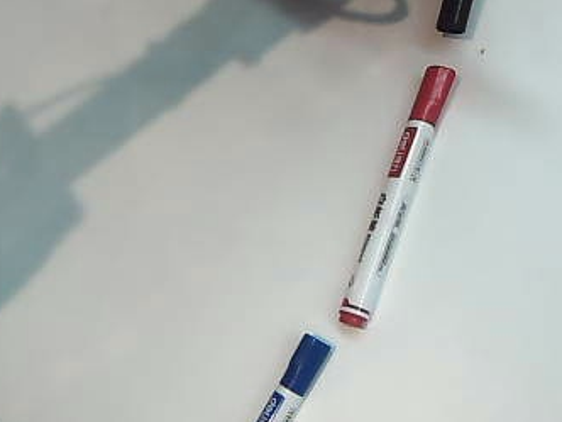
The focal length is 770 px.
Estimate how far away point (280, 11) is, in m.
0.461
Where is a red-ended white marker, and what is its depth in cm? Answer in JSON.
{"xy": [393, 204], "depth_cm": 40.4}
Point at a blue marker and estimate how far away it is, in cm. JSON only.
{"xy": [310, 356], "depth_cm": 40.4}
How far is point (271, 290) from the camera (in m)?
0.432
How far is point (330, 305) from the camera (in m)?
0.419
